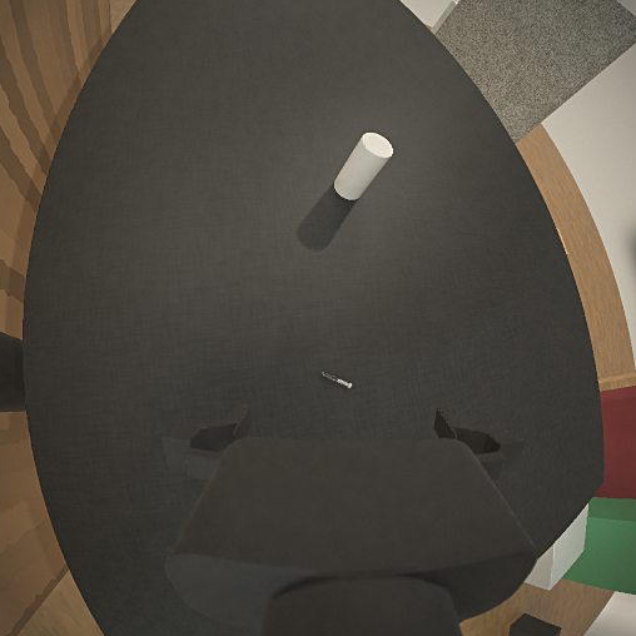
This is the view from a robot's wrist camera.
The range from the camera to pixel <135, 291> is 203 mm.
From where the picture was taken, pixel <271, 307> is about 234 mm away.
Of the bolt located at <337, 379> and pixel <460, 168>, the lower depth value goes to the bolt located at <337, 379>.
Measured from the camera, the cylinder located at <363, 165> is 237 mm away.
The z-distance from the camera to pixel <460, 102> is 441 mm.
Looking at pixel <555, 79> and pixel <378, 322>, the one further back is pixel <555, 79>.
